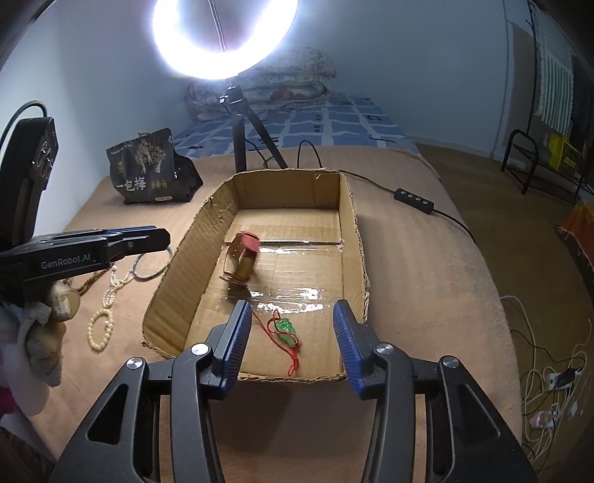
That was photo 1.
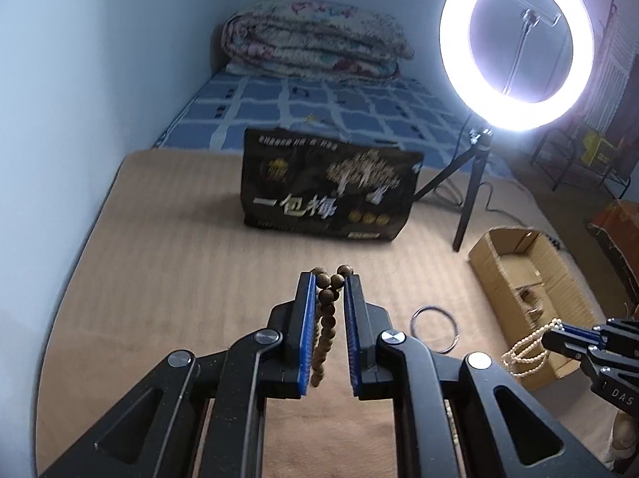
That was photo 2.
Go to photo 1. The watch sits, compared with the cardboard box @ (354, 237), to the left in the photo.
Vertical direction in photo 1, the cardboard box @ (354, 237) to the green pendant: down.
